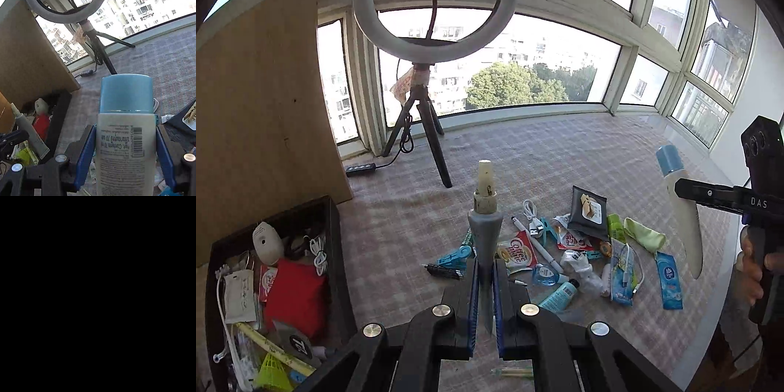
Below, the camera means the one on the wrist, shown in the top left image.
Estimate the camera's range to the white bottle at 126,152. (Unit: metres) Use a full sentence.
The distance from the camera to the white bottle at 126,152 is 0.100 metres.
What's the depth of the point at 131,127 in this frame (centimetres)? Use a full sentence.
The point at 131,127 appears at a camera distance of 10.1 centimetres.
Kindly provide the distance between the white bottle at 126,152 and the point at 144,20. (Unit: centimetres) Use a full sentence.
The white bottle at 126,152 and the point at 144,20 sit about 54.3 centimetres from each other.
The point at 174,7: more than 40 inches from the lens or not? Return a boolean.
false
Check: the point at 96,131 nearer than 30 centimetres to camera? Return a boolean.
true
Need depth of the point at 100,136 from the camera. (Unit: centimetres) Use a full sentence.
The point at 100,136 appears at a camera distance of 11.1 centimetres.
